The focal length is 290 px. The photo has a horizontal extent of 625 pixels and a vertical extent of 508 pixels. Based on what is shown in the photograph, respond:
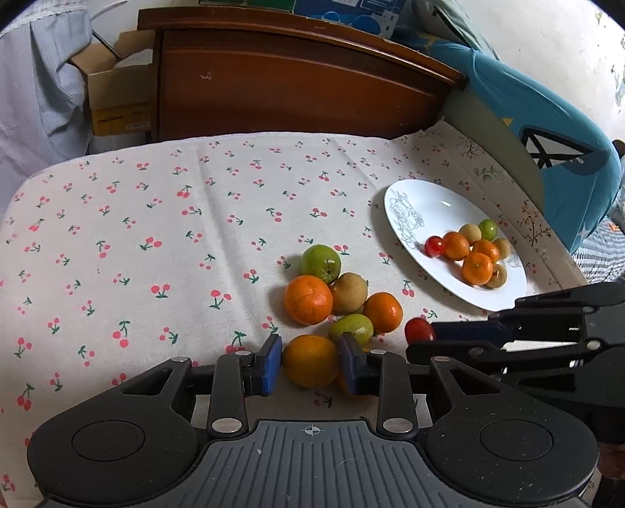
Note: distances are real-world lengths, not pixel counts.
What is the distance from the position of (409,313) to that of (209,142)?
0.282 metres

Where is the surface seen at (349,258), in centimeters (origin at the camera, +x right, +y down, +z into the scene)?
(3.1, -1.0, 25.2)

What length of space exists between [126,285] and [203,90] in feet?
0.920

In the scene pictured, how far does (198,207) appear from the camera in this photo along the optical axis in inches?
9.42

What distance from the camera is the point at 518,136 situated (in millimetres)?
306

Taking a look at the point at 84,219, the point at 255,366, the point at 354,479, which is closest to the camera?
the point at 354,479

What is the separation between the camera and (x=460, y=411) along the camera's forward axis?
0.200 ft

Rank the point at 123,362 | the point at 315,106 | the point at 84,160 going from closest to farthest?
the point at 123,362, the point at 84,160, the point at 315,106

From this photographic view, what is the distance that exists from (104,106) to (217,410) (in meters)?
0.550

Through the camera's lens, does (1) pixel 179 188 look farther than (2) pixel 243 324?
Yes

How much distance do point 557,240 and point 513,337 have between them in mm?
251

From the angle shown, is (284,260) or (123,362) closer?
(123,362)

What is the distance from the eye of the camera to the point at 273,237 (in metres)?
0.242

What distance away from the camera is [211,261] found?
20.9 cm

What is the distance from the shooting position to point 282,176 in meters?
0.298

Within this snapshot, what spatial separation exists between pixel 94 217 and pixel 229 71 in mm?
247

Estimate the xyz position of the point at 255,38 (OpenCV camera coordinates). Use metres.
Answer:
(-0.072, -0.285, 0.271)

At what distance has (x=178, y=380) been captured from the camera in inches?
3.10

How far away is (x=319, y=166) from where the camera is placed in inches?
12.99

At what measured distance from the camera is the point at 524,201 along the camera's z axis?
31.7 centimetres

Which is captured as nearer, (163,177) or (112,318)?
(112,318)

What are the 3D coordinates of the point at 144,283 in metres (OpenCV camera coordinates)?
(-0.119, 0.010, 0.182)

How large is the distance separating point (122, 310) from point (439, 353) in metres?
0.200
